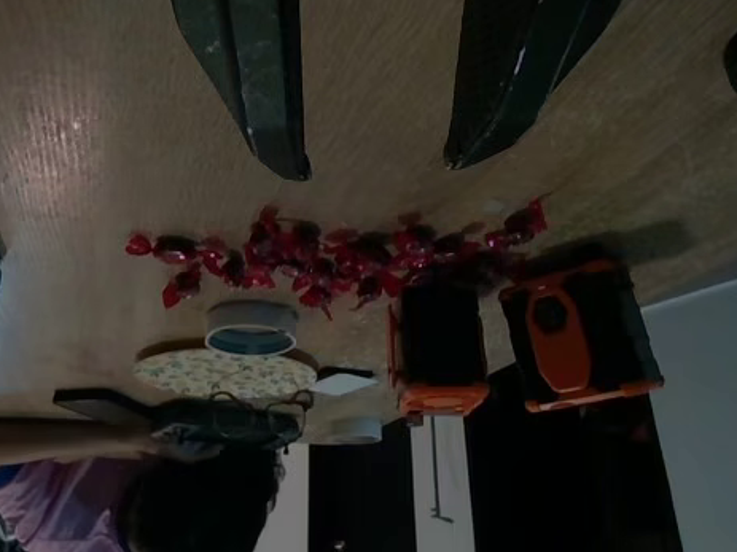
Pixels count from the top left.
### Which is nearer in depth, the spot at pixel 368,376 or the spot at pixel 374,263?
The spot at pixel 374,263

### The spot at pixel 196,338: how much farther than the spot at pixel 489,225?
19.4cm

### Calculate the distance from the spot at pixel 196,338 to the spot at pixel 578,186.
37.6cm

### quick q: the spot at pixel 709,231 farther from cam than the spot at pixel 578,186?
Yes

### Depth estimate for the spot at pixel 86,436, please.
92.0cm

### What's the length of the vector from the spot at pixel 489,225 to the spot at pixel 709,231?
14.1cm

